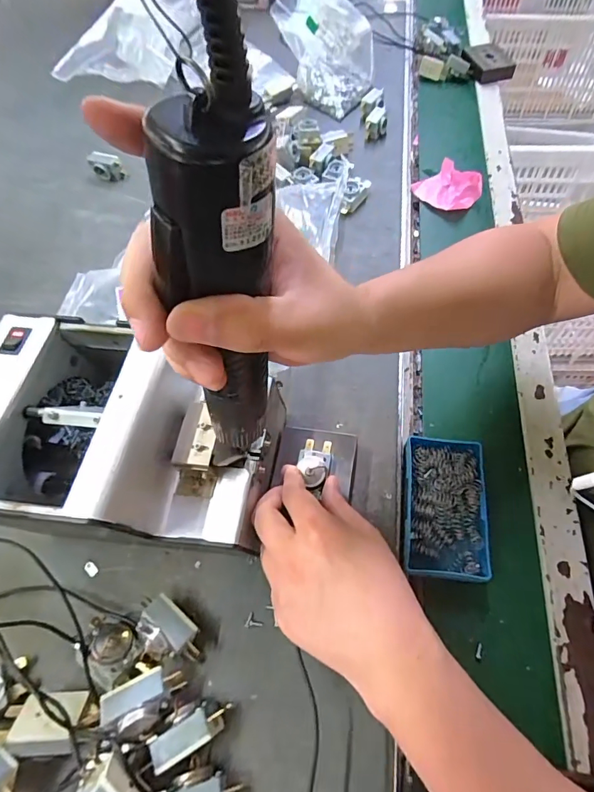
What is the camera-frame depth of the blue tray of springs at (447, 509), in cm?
38.4
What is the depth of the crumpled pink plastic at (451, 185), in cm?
60.1
